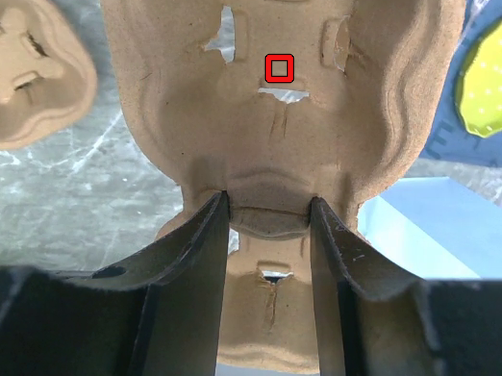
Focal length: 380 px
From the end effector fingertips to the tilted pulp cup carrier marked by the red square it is 5.5 cm.
